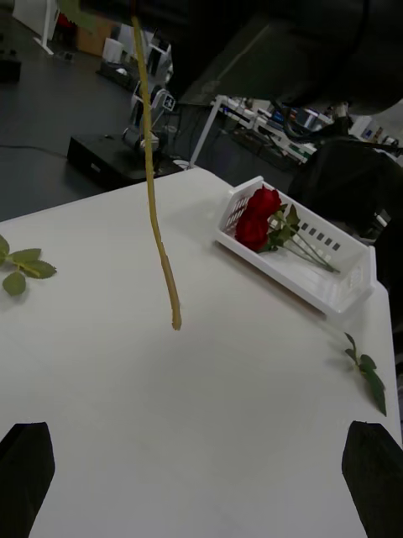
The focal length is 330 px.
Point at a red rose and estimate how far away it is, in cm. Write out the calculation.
Location: (253, 232)
Opposite edges: (237, 221), (267, 238)
Size in pixels = √((267 − 237)² + (238 − 221)²) = 34 px
Real size ≈ 8.2 cm
Depth = focal length × real size ÷ size in pixels = 330 × 8.2 ÷ 34 = 79.6 cm
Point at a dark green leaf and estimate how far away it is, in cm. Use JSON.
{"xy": [13, 284], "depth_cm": 42.7}
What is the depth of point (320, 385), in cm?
54.7
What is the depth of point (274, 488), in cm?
38.0
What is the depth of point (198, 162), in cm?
328.6
